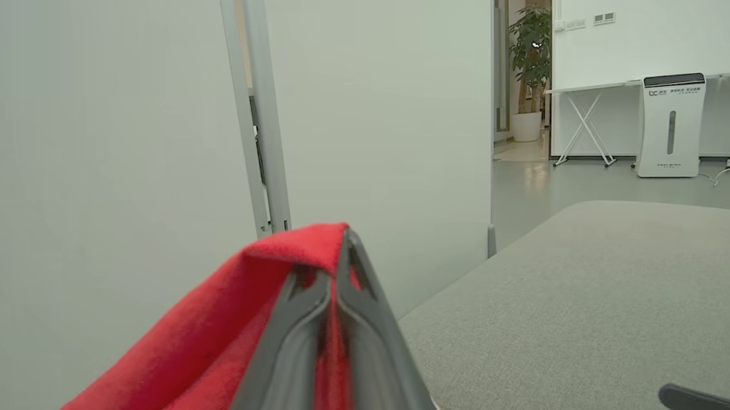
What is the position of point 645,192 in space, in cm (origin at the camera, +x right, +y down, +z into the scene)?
(174.1, -7.6, 261.7)

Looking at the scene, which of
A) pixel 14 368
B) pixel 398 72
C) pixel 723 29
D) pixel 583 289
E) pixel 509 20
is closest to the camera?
pixel 14 368

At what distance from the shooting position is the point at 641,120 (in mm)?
2780

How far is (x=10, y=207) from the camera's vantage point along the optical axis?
405 millimetres

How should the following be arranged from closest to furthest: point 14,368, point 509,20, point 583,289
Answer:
point 14,368, point 583,289, point 509,20

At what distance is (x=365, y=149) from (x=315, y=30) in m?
0.27

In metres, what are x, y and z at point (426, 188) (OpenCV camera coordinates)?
(0.164, -0.044, 1.087)

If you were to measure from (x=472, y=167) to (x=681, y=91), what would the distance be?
2.18 metres

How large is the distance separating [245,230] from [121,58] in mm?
319

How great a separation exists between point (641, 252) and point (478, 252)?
0.62 metres

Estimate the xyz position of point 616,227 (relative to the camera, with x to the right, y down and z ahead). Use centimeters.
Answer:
(54.9, 5.1, 91.6)

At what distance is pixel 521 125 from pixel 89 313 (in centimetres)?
506.5

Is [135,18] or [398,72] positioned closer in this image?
[135,18]

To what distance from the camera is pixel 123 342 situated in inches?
20.27

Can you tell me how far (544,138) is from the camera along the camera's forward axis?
4.83 m

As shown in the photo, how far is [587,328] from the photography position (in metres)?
0.55

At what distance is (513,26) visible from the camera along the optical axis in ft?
15.40

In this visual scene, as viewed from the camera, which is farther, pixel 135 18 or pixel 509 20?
pixel 509 20

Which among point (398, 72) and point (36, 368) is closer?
point (36, 368)

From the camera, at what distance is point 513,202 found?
9.027 ft

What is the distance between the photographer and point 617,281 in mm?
662

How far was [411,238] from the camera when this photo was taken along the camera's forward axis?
1063 millimetres

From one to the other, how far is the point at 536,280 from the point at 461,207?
1.866 ft
